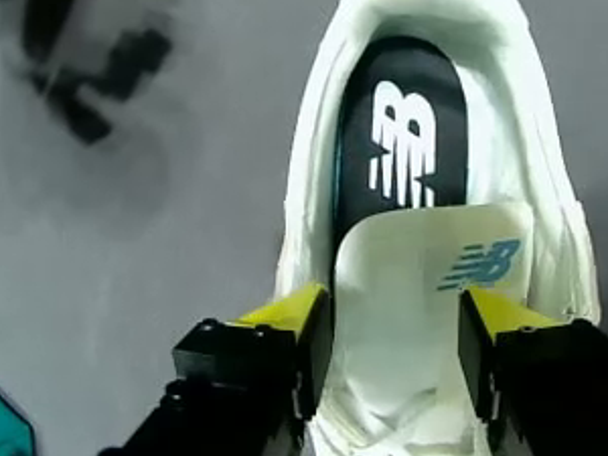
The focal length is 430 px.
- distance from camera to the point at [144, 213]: 0.251 m
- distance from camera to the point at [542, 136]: 0.115 m
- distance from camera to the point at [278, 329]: 0.096 m
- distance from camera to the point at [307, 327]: 0.100 m
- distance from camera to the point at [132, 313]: 0.258 m
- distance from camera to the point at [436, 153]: 0.174 m
